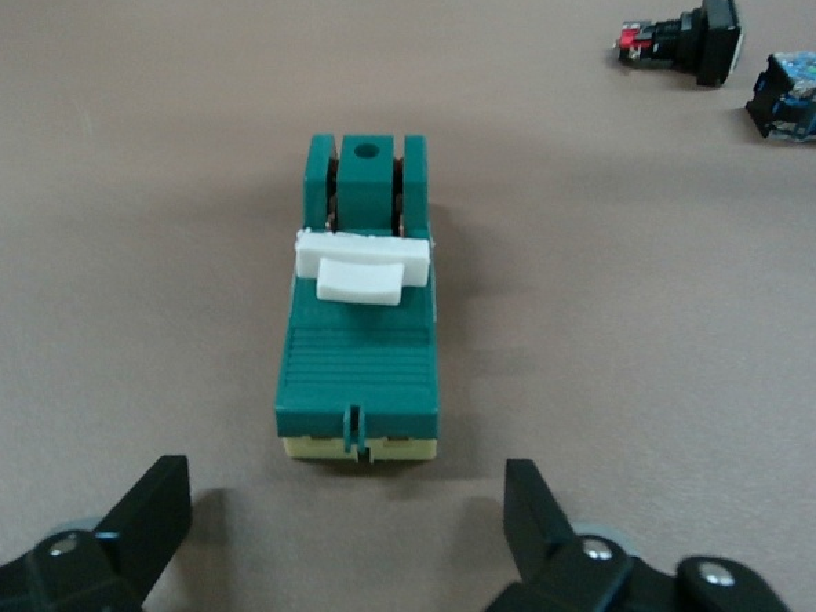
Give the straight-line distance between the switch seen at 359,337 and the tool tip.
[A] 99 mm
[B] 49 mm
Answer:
[B]
